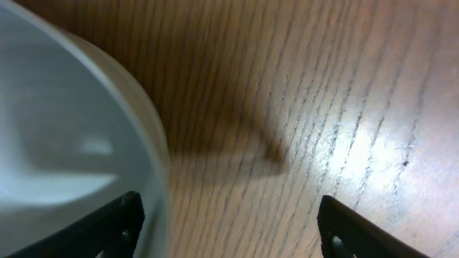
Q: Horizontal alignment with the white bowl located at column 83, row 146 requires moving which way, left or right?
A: Left
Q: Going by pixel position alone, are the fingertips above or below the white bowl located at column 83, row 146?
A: Below
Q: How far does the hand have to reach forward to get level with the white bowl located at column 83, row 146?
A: 1.9 centimeters
